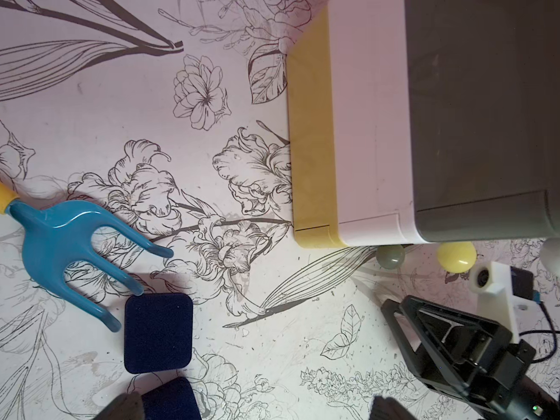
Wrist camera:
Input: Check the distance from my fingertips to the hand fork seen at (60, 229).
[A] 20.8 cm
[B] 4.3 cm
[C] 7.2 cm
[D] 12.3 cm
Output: A
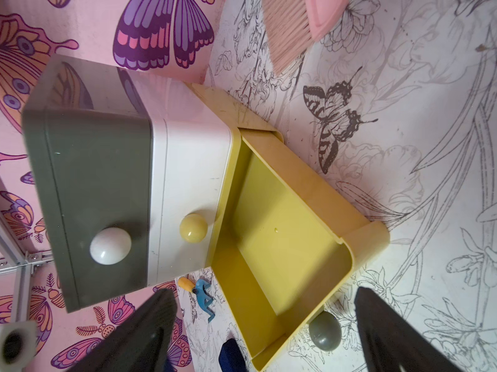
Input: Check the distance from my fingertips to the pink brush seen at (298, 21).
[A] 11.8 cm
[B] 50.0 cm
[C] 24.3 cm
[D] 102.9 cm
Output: C
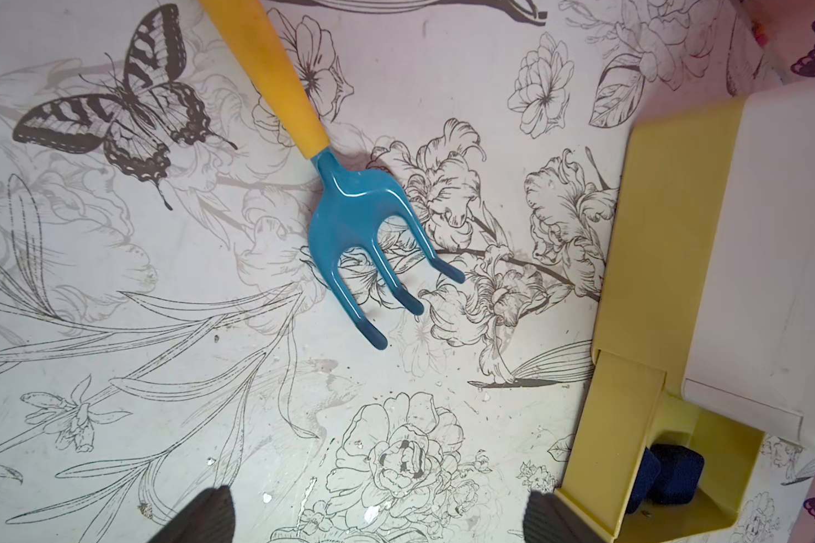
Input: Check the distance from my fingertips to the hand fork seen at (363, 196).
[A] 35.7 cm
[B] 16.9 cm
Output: B
